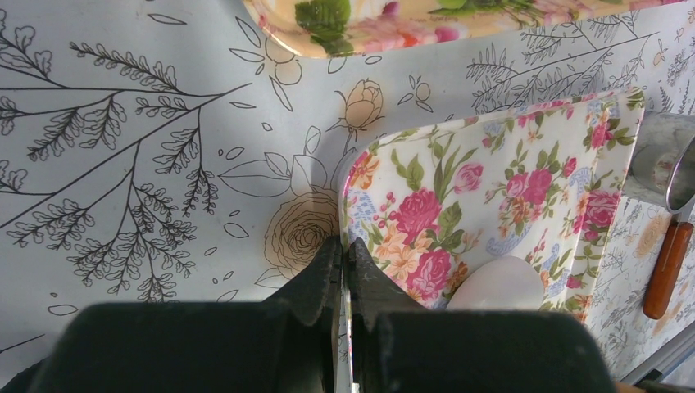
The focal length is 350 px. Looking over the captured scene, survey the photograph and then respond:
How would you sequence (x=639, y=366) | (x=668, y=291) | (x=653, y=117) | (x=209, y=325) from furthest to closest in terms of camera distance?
(x=639, y=366) → (x=668, y=291) → (x=653, y=117) → (x=209, y=325)

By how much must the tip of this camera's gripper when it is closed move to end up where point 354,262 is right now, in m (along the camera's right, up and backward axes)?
(0.004, -0.001, 0.039)

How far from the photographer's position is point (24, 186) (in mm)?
93

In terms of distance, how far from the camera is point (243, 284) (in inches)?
5.35

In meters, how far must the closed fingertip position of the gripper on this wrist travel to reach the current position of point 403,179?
0.039

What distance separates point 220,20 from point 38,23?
43 millimetres

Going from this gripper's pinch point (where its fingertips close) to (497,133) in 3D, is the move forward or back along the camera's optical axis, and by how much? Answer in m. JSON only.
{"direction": "forward", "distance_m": 0.027}

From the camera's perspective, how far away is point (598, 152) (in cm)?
23.2

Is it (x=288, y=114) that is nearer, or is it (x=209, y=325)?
(x=209, y=325)

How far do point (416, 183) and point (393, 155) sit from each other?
0.065 feet

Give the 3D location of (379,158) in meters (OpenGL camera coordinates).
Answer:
(0.012, 0.017, -0.146)

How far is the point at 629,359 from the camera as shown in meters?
0.449

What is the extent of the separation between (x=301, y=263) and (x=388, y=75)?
0.083 m

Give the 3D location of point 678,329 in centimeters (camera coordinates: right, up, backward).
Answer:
(49.2, -19.3, -52.2)

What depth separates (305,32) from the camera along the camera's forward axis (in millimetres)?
107

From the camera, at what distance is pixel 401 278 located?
0.175m

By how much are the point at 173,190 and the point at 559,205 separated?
22.6cm

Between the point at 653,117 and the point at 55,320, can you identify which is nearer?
the point at 55,320

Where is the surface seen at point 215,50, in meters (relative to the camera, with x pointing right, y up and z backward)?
(-0.040, 0.045, -0.105)

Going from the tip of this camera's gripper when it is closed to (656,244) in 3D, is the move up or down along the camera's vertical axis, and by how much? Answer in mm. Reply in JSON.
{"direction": "down", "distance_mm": 26}

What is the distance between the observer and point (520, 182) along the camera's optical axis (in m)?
0.198

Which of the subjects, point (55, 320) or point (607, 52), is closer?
point (55, 320)

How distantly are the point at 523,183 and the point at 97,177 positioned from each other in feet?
0.651

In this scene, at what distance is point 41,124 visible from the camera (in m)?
0.091

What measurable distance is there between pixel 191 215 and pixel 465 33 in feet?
0.381

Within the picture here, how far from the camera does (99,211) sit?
0.341ft

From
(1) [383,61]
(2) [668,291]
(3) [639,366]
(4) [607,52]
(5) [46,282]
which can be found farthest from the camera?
(3) [639,366]
